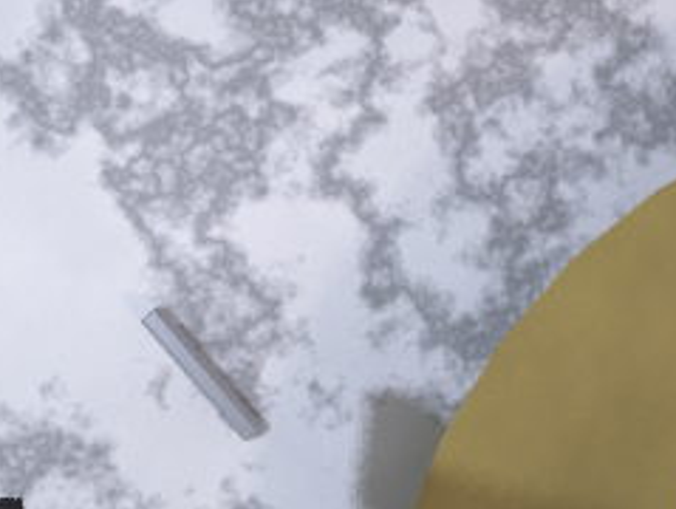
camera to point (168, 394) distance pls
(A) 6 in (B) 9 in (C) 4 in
(B)
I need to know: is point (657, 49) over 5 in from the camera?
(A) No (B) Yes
(B)
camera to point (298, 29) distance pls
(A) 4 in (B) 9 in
(B)
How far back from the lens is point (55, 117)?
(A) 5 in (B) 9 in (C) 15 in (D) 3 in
(B)
